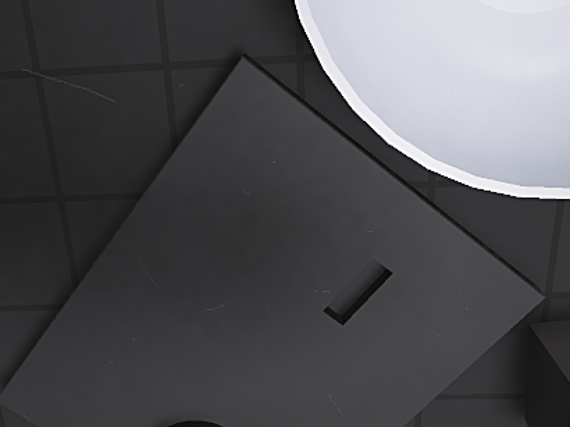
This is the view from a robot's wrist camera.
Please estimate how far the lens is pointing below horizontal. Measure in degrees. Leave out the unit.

71

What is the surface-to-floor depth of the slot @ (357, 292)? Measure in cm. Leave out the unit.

0.7

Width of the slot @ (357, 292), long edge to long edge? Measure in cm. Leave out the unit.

1.0

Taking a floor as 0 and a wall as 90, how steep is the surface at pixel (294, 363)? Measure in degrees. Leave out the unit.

0

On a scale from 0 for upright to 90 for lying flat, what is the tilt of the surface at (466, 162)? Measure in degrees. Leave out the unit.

16

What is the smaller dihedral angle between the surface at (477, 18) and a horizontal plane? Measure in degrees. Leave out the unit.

7

